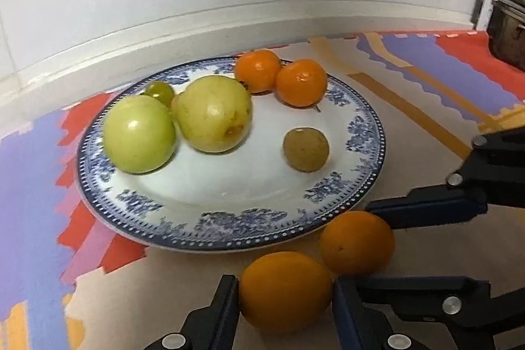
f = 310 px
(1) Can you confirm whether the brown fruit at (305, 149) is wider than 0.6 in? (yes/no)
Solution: yes
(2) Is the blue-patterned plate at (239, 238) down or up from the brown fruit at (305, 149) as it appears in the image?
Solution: down
